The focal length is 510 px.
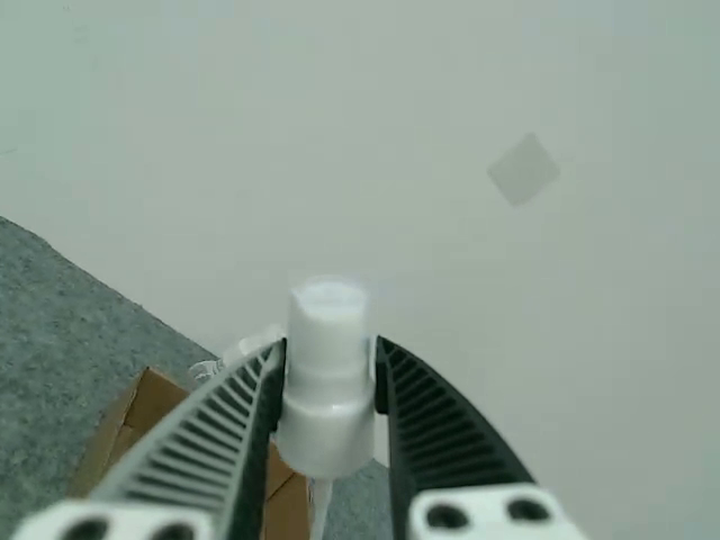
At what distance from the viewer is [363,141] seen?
485 millimetres

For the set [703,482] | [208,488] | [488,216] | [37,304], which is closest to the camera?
[208,488]

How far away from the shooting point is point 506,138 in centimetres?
50.2

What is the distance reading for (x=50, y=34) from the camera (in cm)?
40.9

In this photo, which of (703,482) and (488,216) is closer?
(488,216)

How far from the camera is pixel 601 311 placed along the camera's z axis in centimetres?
60.5

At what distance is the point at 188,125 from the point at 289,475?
31.8 cm

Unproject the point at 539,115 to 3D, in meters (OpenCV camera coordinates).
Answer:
(0.176, -0.154, 0.497)

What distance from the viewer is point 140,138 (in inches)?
17.87

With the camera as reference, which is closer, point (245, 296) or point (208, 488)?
point (208, 488)

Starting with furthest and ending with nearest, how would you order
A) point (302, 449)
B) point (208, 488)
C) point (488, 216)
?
point (488, 216) > point (302, 449) > point (208, 488)

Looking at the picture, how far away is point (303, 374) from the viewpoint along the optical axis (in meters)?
0.120

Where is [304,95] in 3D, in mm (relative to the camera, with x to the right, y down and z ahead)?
(-49, -160, 459)

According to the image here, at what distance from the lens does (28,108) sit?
1.410 ft

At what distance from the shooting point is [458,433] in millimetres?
93

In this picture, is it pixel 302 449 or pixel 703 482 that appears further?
pixel 703 482

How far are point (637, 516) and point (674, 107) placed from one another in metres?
0.634

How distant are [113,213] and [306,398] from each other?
1.404 ft

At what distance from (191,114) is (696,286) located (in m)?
0.595

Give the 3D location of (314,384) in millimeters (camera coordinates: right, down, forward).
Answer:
(-10, 26, 119)

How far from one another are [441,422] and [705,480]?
915mm

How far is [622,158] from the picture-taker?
52.5 cm

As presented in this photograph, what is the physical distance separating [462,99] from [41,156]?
384mm
